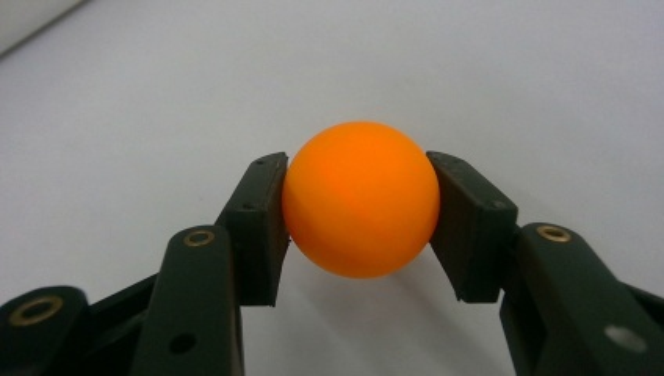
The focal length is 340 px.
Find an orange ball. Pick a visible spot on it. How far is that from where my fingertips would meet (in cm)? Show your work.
Where the fingertips would meet: at (358, 207), depth ≈ 11.2 cm
Orange ball: at (360, 198), depth ≈ 7.4 cm
Ahead = object depth − fingertip depth = 7.4 − 11.2 = -3.8 cm
Right of the fingertips ≈ -0.2 cm
Down from the fingertips ≈ -0.4 cm
Total distance = √(ahead² + right² + down²) = √((-3.8)² + (-0.2)² + (-0.4)²) = 3.8 cm
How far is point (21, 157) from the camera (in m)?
0.169
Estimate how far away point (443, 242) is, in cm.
8.8
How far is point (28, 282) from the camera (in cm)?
14.1
